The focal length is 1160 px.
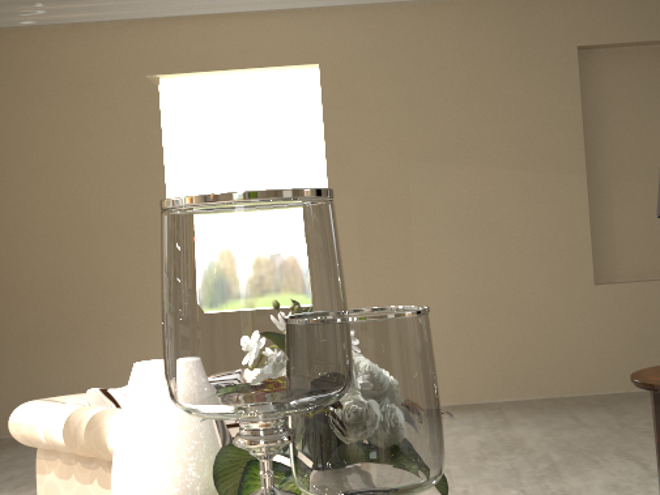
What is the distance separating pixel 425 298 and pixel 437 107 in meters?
1.06

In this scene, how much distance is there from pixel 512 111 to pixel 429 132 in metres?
0.48

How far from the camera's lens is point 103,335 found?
21.1ft

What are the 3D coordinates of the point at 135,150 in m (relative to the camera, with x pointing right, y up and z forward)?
(-1.08, 0.54, 6.42)

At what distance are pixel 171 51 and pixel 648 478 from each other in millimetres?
3579

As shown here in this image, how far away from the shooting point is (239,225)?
1.44m

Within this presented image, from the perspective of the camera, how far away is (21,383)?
21.0 ft

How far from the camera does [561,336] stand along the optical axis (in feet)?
21.1

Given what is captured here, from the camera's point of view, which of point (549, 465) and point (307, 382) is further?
point (549, 465)

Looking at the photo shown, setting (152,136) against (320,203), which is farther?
(152,136)

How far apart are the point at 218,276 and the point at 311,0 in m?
5.15

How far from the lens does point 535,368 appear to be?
642 centimetres

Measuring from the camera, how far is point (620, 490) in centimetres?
403

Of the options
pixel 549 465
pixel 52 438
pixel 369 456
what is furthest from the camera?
pixel 549 465

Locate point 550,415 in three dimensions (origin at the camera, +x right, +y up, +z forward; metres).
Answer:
(1.11, -0.84, 5.78)

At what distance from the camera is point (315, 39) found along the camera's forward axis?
6.42m

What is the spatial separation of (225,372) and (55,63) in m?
5.31

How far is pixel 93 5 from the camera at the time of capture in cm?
639

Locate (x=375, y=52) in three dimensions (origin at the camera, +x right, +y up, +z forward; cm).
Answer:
(25, 108, 642)

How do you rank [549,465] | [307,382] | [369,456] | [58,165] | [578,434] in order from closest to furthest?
[307,382] < [369,456] < [549,465] < [578,434] < [58,165]

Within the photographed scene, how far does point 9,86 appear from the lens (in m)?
6.42

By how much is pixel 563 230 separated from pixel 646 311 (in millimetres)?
644

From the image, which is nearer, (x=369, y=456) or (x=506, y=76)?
(x=369, y=456)
